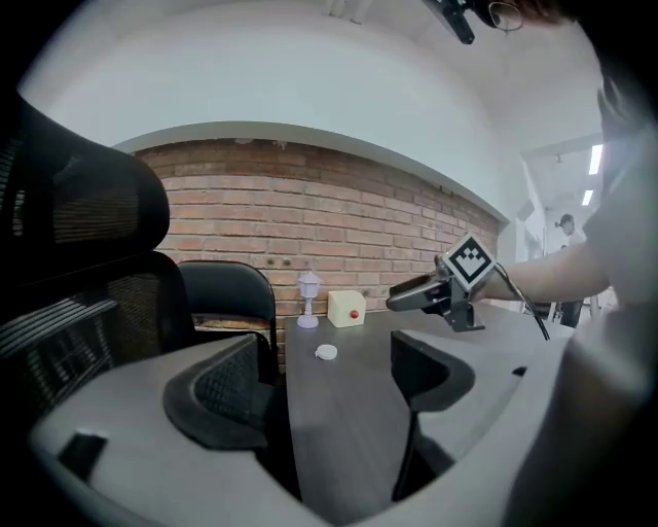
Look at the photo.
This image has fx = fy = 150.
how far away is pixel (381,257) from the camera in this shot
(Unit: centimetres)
68.2 centimetres or so.

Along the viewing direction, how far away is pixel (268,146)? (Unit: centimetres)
Roughly 53.1 centimetres from the viewpoint.

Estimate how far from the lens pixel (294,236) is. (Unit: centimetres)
Looks like 57.8 centimetres.

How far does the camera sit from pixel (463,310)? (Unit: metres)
Somewhere near 0.192 metres.

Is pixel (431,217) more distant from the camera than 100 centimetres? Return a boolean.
False

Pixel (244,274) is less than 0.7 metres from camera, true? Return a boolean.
True

